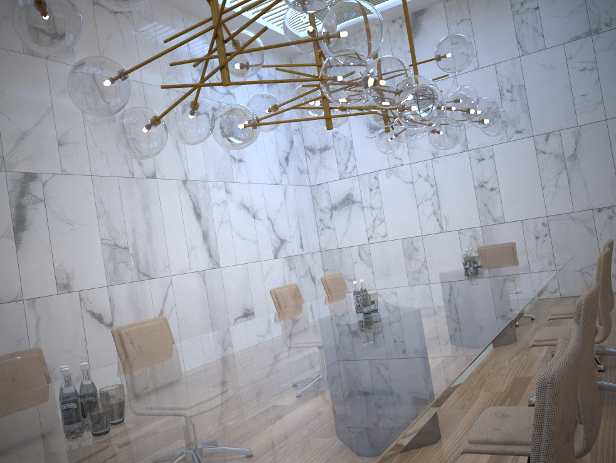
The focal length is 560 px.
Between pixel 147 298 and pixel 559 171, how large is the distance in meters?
6.22

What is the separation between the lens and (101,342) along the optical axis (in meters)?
6.00

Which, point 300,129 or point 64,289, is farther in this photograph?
point 300,129

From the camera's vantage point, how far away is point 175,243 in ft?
23.7

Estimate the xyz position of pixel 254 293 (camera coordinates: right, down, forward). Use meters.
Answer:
(-0.81, 0.95, 8.53)

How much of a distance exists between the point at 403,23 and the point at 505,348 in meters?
6.11

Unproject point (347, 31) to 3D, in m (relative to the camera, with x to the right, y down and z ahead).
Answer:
(0.17, -0.86, 2.40)

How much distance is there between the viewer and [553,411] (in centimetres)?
108

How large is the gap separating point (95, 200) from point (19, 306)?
1.47 meters

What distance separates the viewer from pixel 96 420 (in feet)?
5.49

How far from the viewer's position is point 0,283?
515 centimetres

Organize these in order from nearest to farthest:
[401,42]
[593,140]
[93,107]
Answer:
[93,107]
[593,140]
[401,42]

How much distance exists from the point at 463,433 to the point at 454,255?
6.00m

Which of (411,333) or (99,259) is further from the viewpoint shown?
(99,259)

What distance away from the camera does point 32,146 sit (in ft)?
18.5

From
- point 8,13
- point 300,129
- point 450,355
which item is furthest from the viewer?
point 300,129

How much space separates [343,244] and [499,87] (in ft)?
12.3

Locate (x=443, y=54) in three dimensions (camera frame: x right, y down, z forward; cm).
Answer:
(100, -129, 409)

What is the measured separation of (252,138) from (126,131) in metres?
0.79

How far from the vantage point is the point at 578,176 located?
8297 millimetres

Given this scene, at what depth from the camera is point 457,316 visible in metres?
2.91

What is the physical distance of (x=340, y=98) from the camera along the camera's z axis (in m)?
2.85

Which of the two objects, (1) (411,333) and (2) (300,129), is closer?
(1) (411,333)
